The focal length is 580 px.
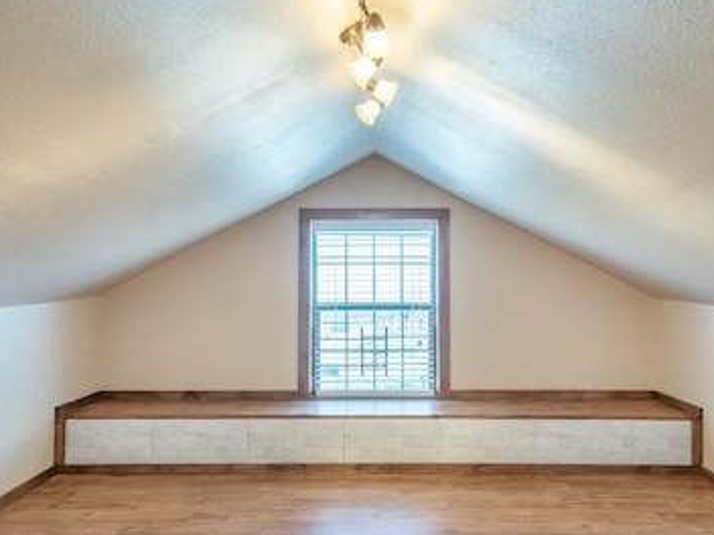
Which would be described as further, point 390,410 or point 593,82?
point 390,410

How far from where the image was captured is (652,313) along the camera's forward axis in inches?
182

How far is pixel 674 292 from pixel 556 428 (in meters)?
1.29

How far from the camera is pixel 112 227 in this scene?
10.6 feet

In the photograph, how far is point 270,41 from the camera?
2.05m

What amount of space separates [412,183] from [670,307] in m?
2.23

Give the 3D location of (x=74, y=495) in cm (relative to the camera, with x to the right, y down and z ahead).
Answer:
(-181, 146, 375)

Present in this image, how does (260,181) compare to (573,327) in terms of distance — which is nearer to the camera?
(260,181)

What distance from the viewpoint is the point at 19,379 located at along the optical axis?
373 cm

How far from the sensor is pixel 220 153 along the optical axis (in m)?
2.91

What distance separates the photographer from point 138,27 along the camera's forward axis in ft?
5.31

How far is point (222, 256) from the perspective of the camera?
15.6 feet

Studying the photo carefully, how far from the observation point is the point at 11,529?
3221 millimetres

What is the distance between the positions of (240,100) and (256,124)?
1.15 feet

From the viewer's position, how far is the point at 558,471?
4.05 meters

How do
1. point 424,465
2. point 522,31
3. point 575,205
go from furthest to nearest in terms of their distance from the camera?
point 424,465 → point 575,205 → point 522,31

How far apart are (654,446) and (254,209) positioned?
134 inches

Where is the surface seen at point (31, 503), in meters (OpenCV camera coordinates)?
(-2.00, 1.46, 3.61)

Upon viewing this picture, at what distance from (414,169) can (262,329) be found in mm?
1763

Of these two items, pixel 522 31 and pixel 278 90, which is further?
pixel 278 90

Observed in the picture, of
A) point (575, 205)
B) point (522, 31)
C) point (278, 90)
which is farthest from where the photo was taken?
point (575, 205)

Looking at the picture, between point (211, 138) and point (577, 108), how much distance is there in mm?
1570

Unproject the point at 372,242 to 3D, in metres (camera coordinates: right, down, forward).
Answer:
(0.13, -0.21, 4.82)
